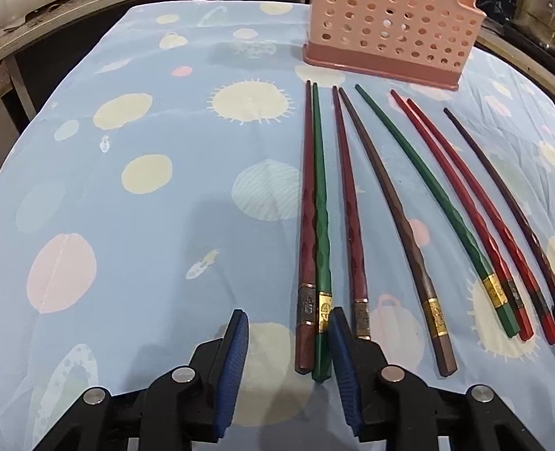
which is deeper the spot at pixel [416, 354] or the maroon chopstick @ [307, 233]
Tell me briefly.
The maroon chopstick @ [307, 233] is the more distant one.

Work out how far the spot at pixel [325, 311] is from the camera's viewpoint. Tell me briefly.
I'd say 13.2 cm.

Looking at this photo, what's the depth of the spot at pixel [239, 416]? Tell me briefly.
Around 10.4 cm.

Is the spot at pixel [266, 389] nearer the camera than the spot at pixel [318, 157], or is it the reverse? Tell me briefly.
The spot at pixel [266, 389] is nearer.

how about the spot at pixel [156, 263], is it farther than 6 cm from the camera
yes

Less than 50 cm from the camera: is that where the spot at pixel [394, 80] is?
yes

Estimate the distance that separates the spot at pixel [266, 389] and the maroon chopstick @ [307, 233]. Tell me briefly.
About 8.0 cm.

